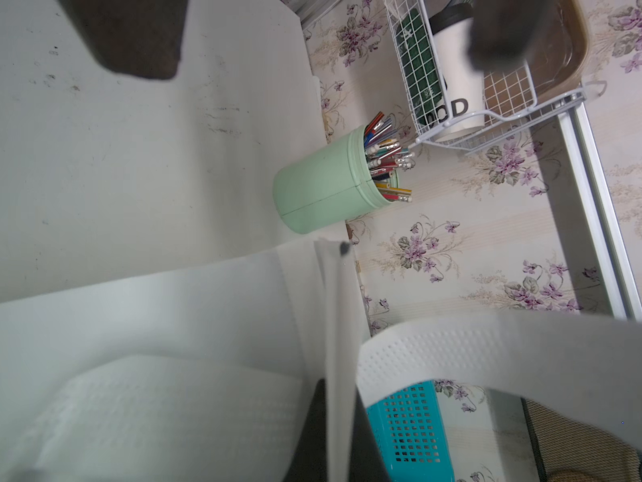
> Is the pencil cup at (325, 191) rightward of where the gripper currently is?
nope
> Tell me the distance from the viewpoint to the pencil cup at (325, 191).
approximately 0.352 m
